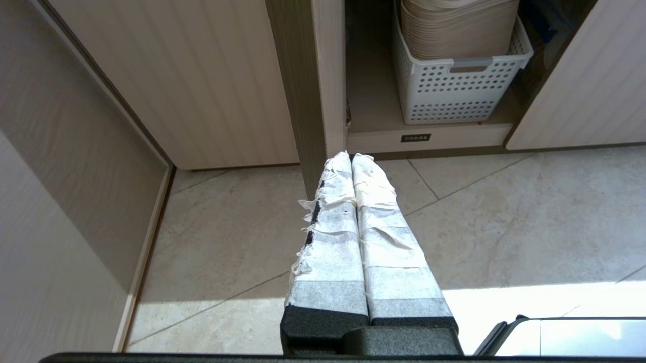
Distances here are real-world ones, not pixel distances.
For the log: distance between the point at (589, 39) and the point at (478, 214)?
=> ~15.7 inches
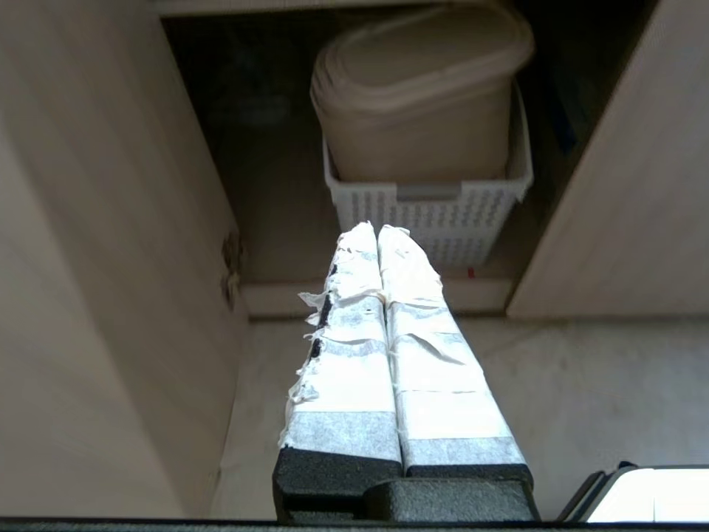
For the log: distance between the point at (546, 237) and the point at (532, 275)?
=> ~3.2 inches
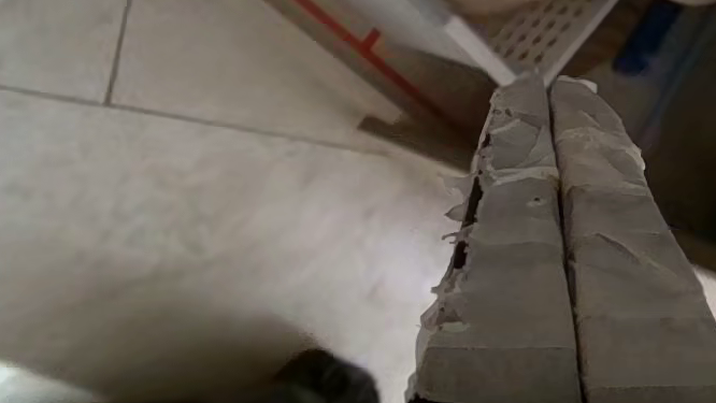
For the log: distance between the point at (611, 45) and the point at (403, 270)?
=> ~14.1 inches
